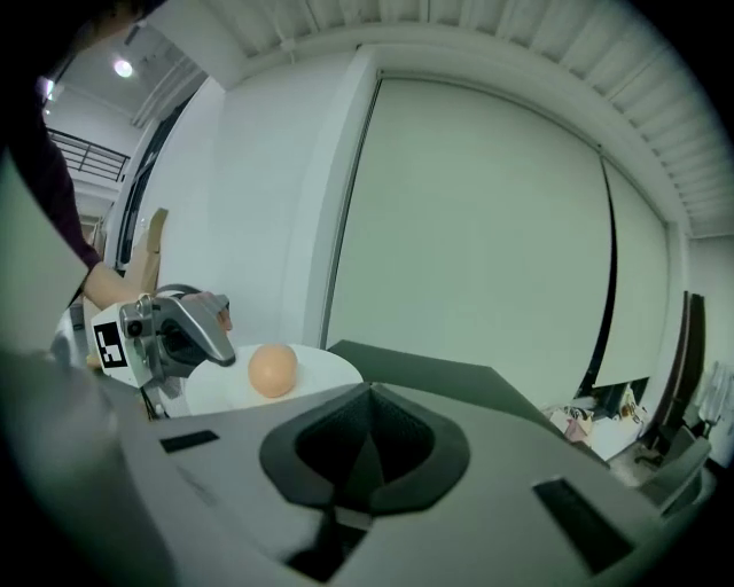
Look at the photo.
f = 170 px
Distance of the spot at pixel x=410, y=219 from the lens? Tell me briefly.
I'd estimate 71.0 centimeters.
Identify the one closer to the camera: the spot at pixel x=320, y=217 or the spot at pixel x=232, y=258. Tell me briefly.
The closer one is the spot at pixel x=320, y=217.
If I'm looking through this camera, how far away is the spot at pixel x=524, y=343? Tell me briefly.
Depth: 68.4 centimeters.
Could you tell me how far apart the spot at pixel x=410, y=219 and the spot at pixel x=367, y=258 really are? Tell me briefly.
approx 25.4 centimeters
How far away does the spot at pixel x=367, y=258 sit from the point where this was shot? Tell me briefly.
Roughly 73.8 centimeters from the viewpoint.
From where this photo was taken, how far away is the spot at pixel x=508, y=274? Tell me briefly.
The camera is 67.7 centimeters from the spot at pixel x=508, y=274.
